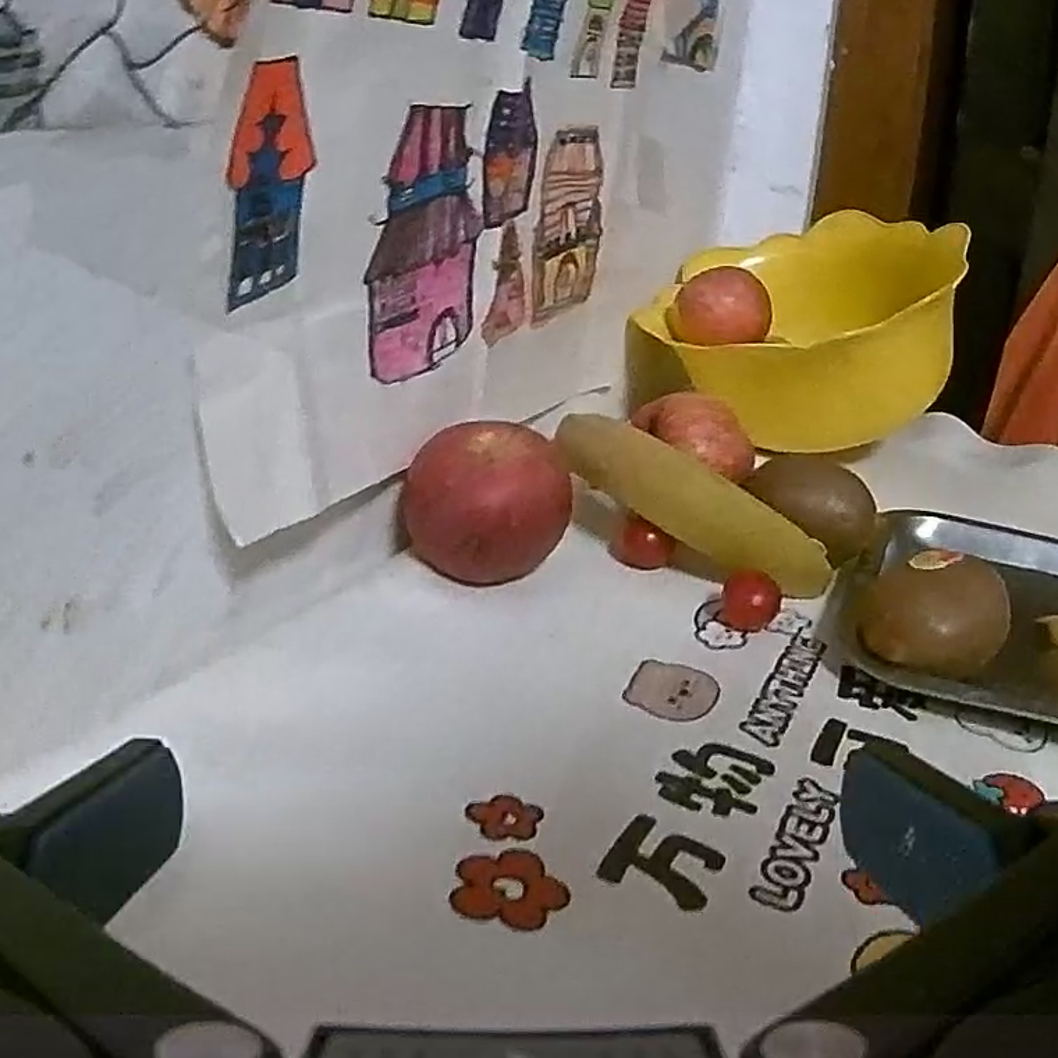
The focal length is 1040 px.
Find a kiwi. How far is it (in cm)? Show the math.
Position in the image: (808, 492)
Edge pixels: (772, 457), (873, 543)
Apparent size = √((873 - 772)² + (543 - 457)²) = 133 px
True size ≈ 6.1 cm
Distance = focal length × true size / apparent size = 1040 × 6.1 / 133 = 47.7 cm
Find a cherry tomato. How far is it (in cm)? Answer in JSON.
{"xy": [746, 599], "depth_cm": 40.4}
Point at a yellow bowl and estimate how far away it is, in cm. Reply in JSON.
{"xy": [854, 359], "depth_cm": 54.6}
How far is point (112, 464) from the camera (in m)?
0.283
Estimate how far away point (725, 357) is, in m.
0.578
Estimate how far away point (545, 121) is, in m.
0.469
